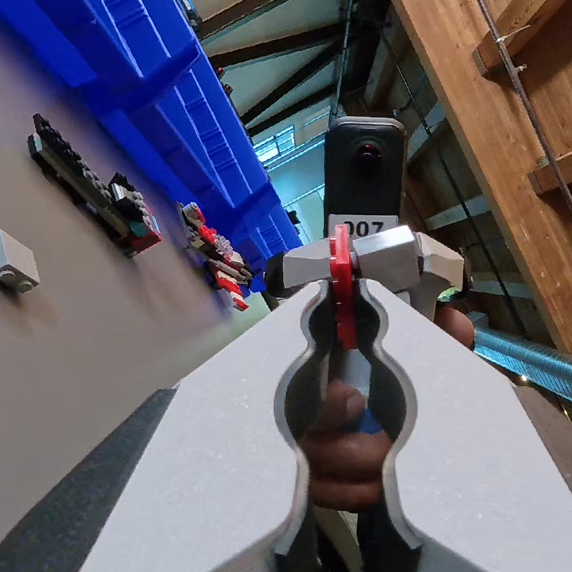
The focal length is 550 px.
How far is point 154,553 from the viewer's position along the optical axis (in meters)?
0.07

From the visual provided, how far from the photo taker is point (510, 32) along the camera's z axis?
4.29 metres

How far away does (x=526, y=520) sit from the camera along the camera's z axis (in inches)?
2.58

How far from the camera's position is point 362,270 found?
0.14 meters

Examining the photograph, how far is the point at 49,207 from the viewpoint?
0.958ft

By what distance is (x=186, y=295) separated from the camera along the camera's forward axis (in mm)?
456

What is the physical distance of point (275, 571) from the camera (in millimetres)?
67

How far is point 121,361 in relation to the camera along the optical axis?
26.8 centimetres
